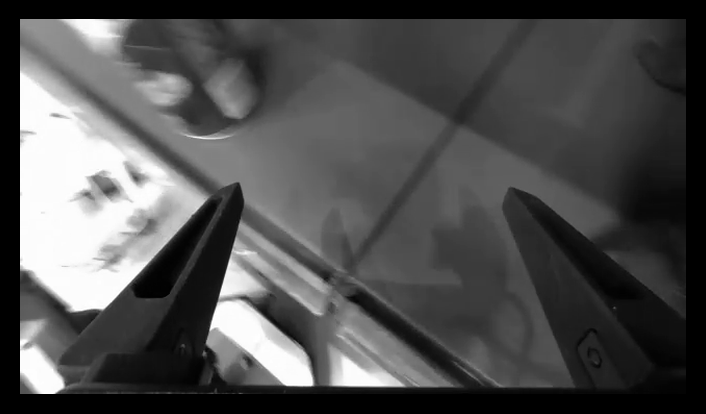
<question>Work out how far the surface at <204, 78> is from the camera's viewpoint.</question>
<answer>~186 mm</answer>
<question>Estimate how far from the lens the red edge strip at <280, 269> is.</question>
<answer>~221 mm</answer>
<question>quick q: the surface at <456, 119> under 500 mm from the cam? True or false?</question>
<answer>true</answer>
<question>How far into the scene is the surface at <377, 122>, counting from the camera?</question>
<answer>~238 mm</answer>
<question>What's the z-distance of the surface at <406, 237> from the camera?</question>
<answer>~211 mm</answer>
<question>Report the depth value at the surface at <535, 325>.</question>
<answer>~189 mm</answer>
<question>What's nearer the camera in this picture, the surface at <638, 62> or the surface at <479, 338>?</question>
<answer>the surface at <479, 338></answer>
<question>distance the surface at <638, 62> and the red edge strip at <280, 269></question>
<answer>~286 mm</answer>
